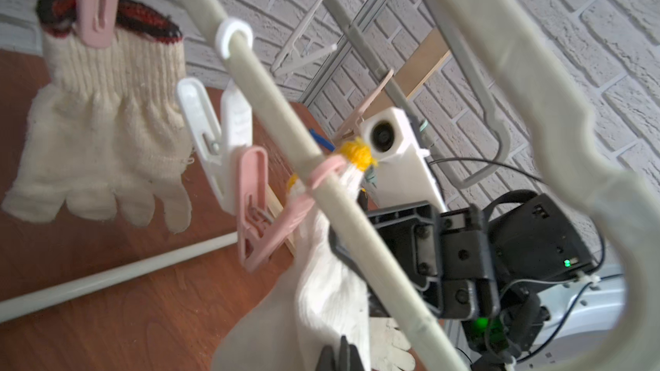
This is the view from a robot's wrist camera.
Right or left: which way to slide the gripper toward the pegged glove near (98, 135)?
Left, I think.
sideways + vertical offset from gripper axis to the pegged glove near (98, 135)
Move 16.8 centimeters to the left and 4.8 centimeters up.
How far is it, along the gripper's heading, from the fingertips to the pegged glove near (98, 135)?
12.0 centimeters in the pointing direction.
